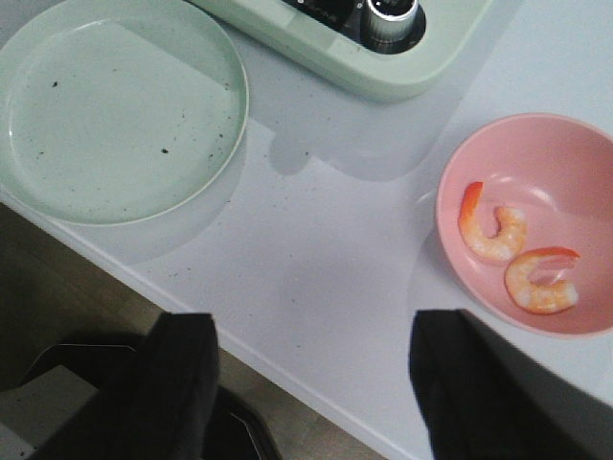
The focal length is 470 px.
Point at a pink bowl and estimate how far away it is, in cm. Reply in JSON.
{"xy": [543, 165], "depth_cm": 32.0}
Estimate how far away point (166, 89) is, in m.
0.35
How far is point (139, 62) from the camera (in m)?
0.36
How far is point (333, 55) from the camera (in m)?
0.30
